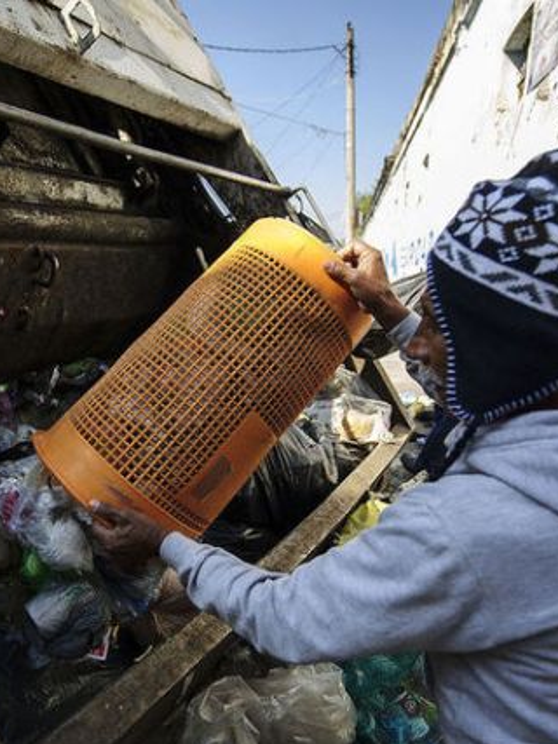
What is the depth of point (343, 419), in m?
3.414
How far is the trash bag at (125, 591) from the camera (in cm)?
166.6
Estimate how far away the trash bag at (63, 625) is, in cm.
168.4
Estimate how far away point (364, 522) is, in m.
2.783
